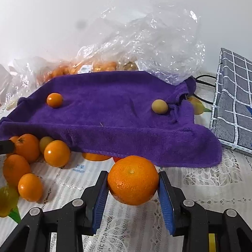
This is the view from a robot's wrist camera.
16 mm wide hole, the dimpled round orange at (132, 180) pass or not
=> No.
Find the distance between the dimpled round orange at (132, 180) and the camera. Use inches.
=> 3.9
